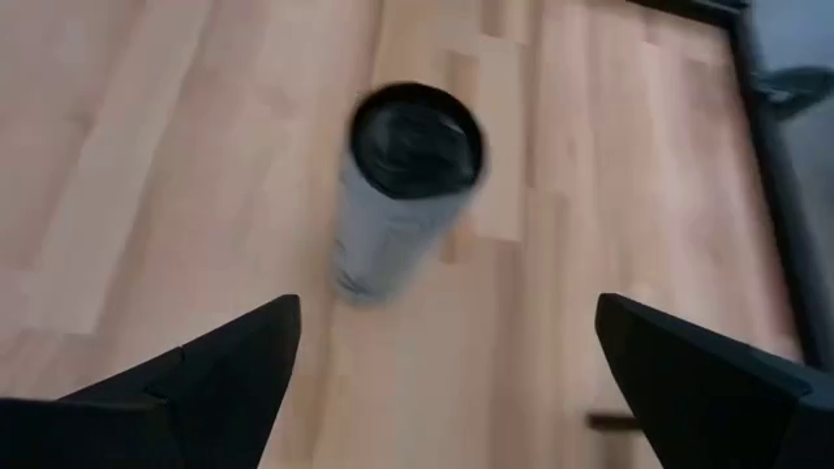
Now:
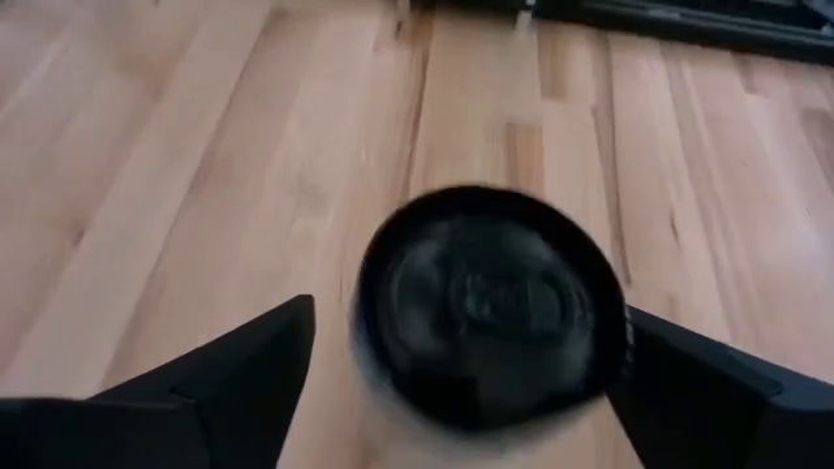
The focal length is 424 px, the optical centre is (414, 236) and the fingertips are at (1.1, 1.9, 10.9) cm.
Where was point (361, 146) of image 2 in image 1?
[327, 65]
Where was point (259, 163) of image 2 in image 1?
[240, 72]
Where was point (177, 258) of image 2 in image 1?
[175, 152]
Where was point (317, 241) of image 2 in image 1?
[291, 141]
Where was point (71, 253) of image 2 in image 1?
[81, 143]
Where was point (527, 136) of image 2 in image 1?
[465, 65]
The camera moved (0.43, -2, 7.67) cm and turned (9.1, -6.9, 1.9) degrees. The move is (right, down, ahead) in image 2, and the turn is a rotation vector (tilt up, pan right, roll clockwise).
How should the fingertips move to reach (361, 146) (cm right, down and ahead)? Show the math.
Match in image 1: (327, 65)
Lens distortion: small, but the shift is too small to rely on once the turn is undone
Estimated depth ≈ 29.4 cm
Right of the camera = (x - centre x) * depth / focal length = (361 - 414) * 29.4 / 424 = -3.7 cm
Down from the camera = (y - centre y) * depth / focal length = (146 - 236) * 29.4 / 424 = -6.2 cm
Offset = (right, down, depth) - fingertips = (-3.7, -6.2, 29.4) - (1.1, 1.9, 10.9) = (-4.8, -8.1, 18.5) cm
Is that point where the fingertips would close? no
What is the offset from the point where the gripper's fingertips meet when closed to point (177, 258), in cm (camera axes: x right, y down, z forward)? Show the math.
Match in image 1: (175, 152)
Lens distortion: small
With the camera's turn undone = (175, 152) rotated by (-9.1, 6.9, -1.9) degrees = (240, 230)
Shift in x = 240 - 177 = 63 px
Pixels from centre = 240 - 414 = -174 px
Depth = (focal length * move right - pixels from centre * move ahead) / shift = (424 * 0.43 - (-174) * 7.67) / 63 = (182.32 - (-1334.58)) / 63 = 1516.9 / 63 = 24.1 cm
Right of the camera = (x - centre x) * depth / focal length = (177 - 414) * 24.1 / 424 = -13.5 cm
Down from the camera = (y - centre y) * depth / focal length = (258 - 236) * 24.1 / 424 = 1.3 cm
Offset = (right, down, depth) - fingertips = (-13.5, 1.3, 24.1) - (1.1, 1.9, 10.9) = (-14.6, -0.6, 13.2) cm
Is that point where the fingertips would close? no
